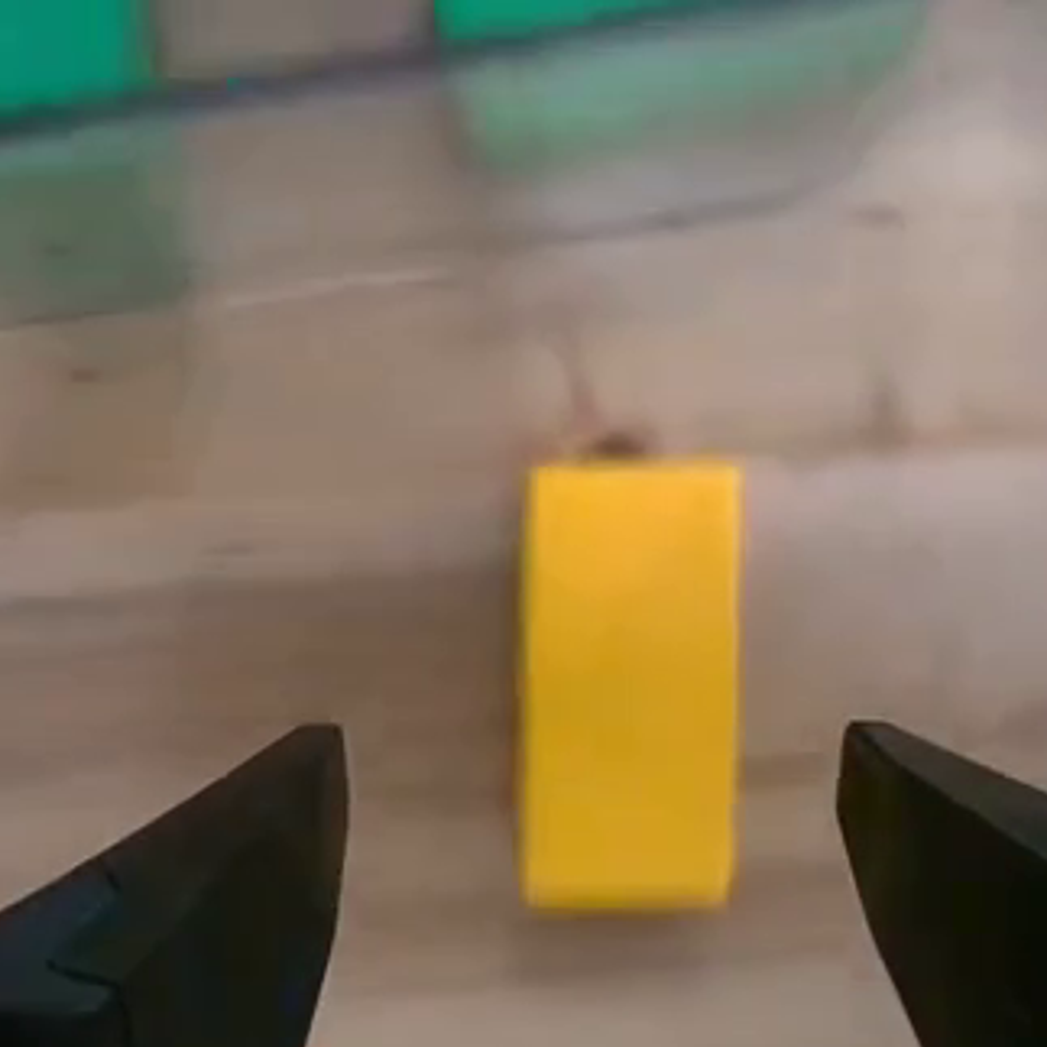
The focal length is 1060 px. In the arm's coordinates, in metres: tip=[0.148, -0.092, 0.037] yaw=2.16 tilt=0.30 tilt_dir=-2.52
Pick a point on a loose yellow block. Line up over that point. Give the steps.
Loose yellow block: pixel (633, 679)
Going straight down, the gripper lands at: (588, 709)
Offset right in the image ~ 0.006 m
Offset up in the image ~ 0.004 m
Image right, in the arm's axes = (cos(yaw), sin(yaw)) = (cos(2.16), sin(2.16)) = (-0.556, 0.831)
Image up, in the arm's axes = (-sin(yaw), cos(yaw)) = (-0.831, -0.556)
Move = offset right * image right + offset up * image up = 0.006 * (-0.556, 0.831) + 0.004 * (-0.831, -0.556) = (-0.007, 0.003) m
Target = tip + move = (0.148, -0.092) + (-0.007, 0.003) = (0.141, -0.089) m
Length of the move = sqrt((-0.007)**2 + 0.003**2) = 0.008 m
Lined up before the move (within 0.02 m)? 0.008 < 0.02, so yes
